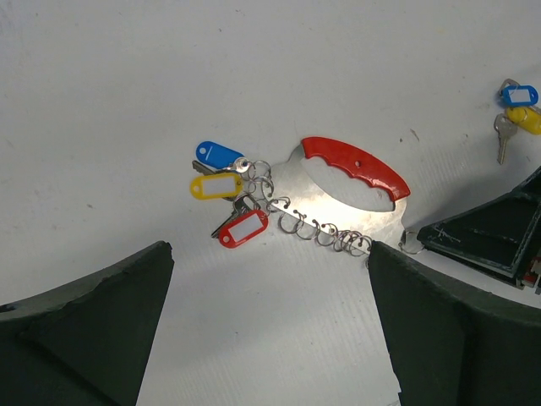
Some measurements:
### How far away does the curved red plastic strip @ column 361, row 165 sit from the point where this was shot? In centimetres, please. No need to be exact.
32 centimetres.

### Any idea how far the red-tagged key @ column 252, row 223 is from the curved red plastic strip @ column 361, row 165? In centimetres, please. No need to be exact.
12 centimetres.

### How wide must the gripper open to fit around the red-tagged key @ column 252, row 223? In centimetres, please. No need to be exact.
2 centimetres.

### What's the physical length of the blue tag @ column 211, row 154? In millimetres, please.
36 millimetres.

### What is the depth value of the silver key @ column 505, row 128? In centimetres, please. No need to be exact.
35 centimetres.

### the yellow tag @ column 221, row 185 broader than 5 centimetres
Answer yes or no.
No.

